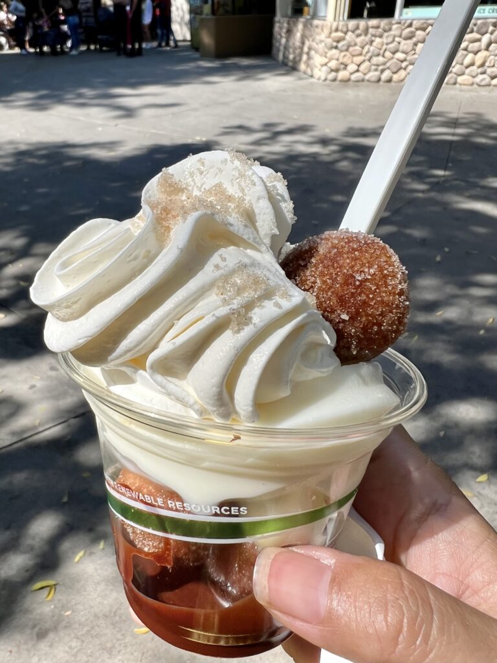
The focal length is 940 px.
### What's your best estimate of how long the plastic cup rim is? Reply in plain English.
Maybe 3.4 inches.

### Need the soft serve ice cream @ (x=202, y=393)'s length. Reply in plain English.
I'd guess 5.0 inches.

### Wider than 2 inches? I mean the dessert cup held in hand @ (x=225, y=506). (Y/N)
Y

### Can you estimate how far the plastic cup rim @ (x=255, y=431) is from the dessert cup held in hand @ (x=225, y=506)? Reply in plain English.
About 1.0 inches, straight-line.

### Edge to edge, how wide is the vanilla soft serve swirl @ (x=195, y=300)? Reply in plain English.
It's about 3.6 inches across.

